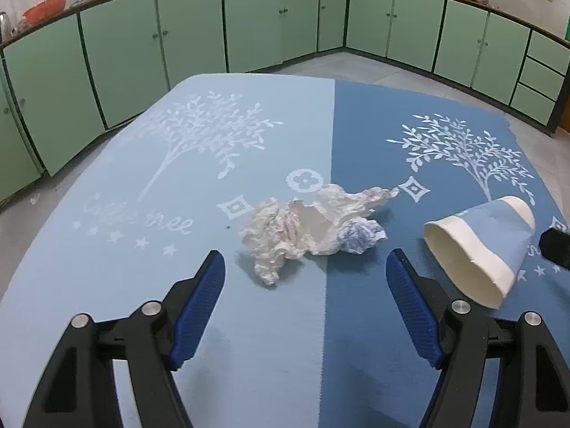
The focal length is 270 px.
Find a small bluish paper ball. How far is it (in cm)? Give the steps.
Pixel: (361, 236)
Edges: (338, 248), (378, 223)
Span in the image = sqrt((378 - 338)**2 + (248 - 223)**2) = 47 px
Actual span ~ 3.2 cm
Distance from the camera = focal length * actual span / span in the image = 270 * 3.2 / 47 = 18.4 cm
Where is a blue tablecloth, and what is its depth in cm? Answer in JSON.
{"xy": [261, 367], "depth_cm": 12.7}
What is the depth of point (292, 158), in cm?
27.3
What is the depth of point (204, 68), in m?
1.496
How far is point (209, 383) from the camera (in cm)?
11.5
